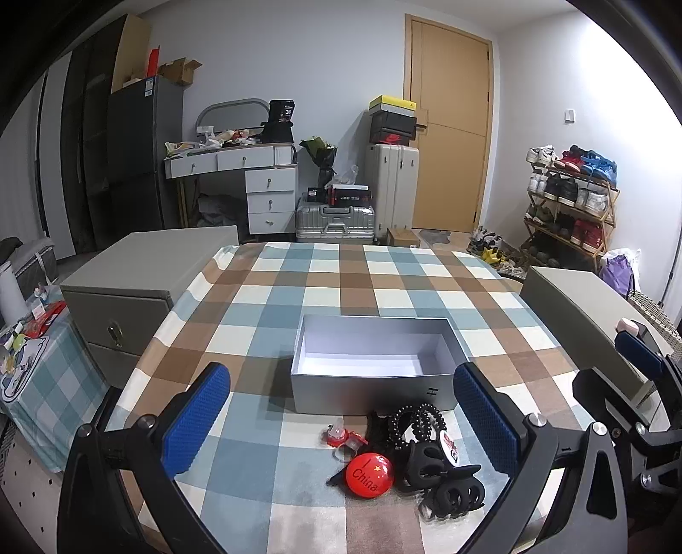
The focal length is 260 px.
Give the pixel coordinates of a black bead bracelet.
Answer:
[416,422]

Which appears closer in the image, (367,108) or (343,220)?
(343,220)

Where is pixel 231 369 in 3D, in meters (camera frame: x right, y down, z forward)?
(-0.140, 0.099, 0.303)

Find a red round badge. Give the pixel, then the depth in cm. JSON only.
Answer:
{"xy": [369, 474], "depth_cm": 18.4}

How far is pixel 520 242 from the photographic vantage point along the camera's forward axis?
1820 millimetres

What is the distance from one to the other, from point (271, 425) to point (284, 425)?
0.046ft

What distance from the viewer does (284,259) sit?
1.941 ft

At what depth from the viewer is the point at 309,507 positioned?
16.8 cm

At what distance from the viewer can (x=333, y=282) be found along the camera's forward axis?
0.509m

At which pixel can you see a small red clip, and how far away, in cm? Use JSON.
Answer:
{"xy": [339, 437], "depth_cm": 22.5}

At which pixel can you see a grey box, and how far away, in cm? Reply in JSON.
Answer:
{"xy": [371, 390], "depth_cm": 23.8}

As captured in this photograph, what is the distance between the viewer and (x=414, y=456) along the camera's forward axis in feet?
0.622

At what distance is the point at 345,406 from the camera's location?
0.824 feet

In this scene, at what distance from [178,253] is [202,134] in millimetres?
1560

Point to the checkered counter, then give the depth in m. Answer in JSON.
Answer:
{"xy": [273, 298], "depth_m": 0.452}

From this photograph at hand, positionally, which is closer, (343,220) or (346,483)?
(346,483)

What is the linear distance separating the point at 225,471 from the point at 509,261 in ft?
6.534

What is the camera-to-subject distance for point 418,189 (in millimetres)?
2167

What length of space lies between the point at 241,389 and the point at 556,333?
610mm

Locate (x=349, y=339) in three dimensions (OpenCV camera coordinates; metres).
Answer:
(0.010, 0.061, 0.327)

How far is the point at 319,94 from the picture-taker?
65.23 inches

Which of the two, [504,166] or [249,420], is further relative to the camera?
[504,166]
